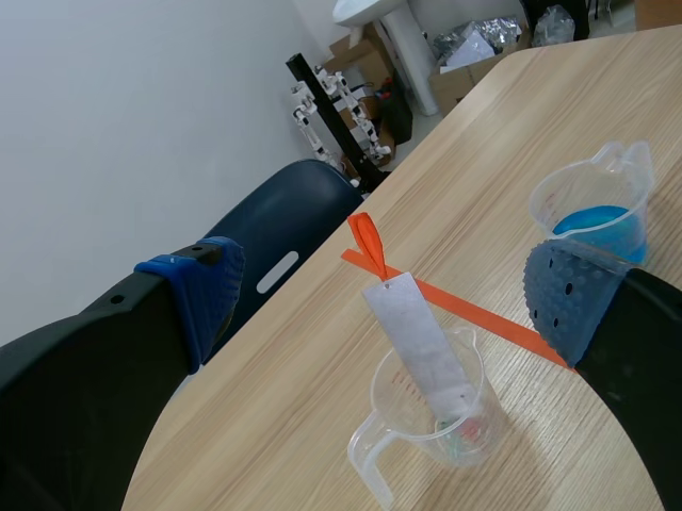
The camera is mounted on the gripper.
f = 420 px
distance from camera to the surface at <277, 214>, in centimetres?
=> Somewhere near 81.3 centimetres.
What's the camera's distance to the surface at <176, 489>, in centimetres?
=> Its depth is about 49.7 centimetres.
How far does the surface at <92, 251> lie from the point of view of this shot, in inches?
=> I'd estimate 41.1 inches.
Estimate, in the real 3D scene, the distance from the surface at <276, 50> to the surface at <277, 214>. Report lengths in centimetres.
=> Straight line: 157.8 centimetres.
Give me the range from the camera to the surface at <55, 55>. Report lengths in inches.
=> About 44.3 inches from the camera.
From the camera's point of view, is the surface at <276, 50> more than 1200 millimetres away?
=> yep
